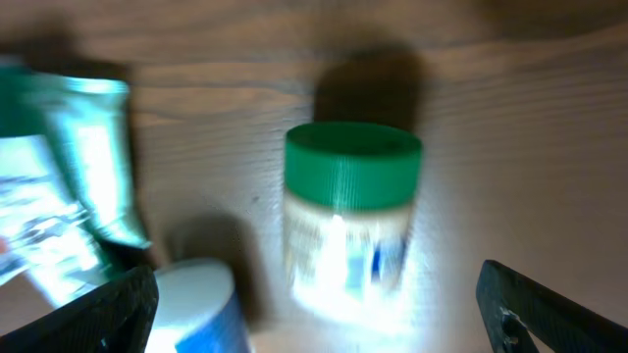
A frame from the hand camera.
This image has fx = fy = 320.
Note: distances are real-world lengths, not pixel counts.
Distance (the spot at (317, 75), the spot at (31, 277)) - 13 in
camera-to-spot at (324, 33) distance - 7 in
distance from the spot at (474, 101) to the spot at (430, 254) - 4 in
